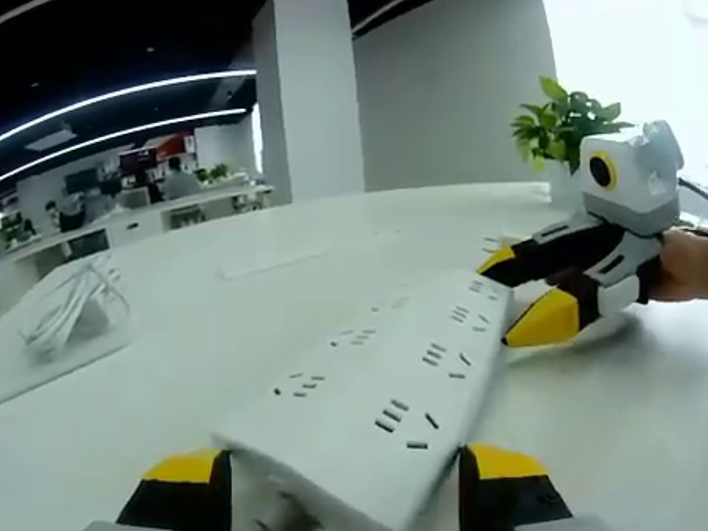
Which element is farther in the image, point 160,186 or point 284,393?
point 160,186

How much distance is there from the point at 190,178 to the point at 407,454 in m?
3.485

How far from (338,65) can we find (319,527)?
319.8cm

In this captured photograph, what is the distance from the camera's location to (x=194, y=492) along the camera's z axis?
66 mm

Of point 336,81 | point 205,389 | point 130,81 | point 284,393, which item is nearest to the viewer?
point 284,393

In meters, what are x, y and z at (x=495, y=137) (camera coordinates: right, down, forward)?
(1.146, -1.047, 2.389)

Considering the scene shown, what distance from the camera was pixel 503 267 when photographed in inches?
9.39

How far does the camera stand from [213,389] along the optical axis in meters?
0.177

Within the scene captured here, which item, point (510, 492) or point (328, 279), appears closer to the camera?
point (510, 492)

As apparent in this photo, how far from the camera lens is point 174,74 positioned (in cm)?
351.1

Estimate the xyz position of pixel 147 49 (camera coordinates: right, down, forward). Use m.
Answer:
(-2.355, -2.641, 2.755)

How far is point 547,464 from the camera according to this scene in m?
0.107

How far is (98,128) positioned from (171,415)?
572.8 cm

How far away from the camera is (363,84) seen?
357.3 centimetres

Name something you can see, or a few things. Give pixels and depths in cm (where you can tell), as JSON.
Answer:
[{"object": "round white desk", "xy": [669, 454]}, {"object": "long white power strip", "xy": [407, 358], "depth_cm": 13.3}, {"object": "coiled white cable", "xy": [70, 303]}, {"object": "potted plant", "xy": [565, 120], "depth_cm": 70.8}]

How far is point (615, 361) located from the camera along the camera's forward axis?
0.163 meters

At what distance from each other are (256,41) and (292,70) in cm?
71.2

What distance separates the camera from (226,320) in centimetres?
27.0
